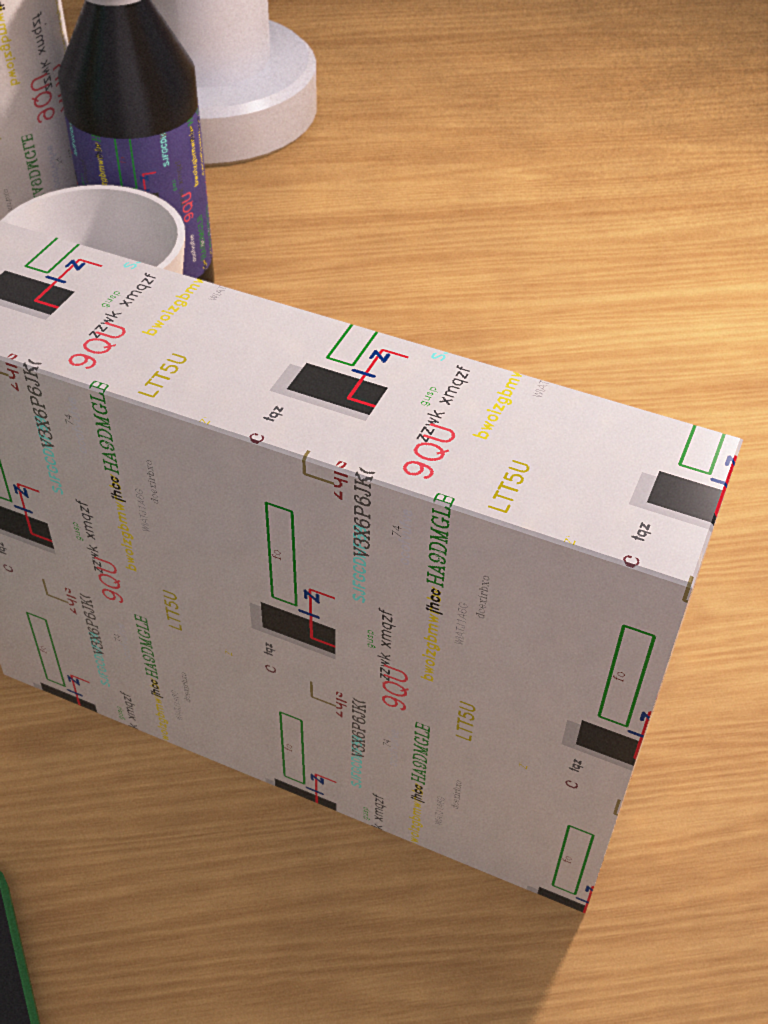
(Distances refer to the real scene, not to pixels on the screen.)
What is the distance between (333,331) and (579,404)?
0.068m

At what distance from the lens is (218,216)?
0.643 metres

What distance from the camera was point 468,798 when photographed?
36.0 centimetres

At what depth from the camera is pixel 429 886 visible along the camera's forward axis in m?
0.384

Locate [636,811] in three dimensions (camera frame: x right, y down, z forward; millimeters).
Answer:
(85, 101, 404)

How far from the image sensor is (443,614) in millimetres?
304

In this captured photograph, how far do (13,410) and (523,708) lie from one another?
0.517 ft

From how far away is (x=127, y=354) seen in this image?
311 millimetres

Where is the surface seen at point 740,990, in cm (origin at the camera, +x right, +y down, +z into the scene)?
(10.8, 14.5, 36.3)

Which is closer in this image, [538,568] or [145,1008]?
[538,568]

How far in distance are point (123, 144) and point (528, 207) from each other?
0.238 meters

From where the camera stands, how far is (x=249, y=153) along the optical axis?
675 millimetres

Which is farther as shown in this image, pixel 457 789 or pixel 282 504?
pixel 457 789

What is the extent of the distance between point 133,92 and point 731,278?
0.310 metres

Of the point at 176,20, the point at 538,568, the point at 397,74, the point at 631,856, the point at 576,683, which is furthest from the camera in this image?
the point at 397,74

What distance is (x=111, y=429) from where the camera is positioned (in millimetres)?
310

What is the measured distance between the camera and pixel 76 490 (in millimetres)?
335

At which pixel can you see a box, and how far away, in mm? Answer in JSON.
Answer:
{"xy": [342, 556], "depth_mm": 306}
